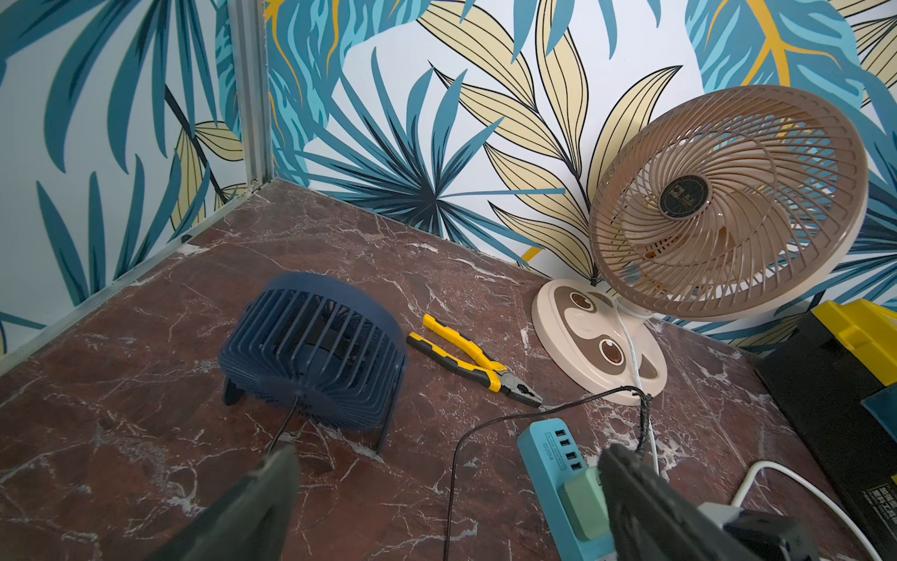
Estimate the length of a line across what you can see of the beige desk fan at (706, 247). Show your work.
True span ≈ 23.7 cm
Endpoints: (632, 139), (752, 314)
Apparent span = √((752 - 632)² + (314 - 139)²) = 212 px
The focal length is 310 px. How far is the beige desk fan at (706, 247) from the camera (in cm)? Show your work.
Depth = focal length · true span / apparent span = 310 · 23.7 / 212 = 34.7 cm
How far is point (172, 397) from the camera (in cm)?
27.7
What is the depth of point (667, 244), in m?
0.359
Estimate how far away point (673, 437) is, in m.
0.418
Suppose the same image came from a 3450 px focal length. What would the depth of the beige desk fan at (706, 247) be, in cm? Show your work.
Depth = focal length · true span / apparent span = 3450 · 23.7 / 212 = 385.7 cm
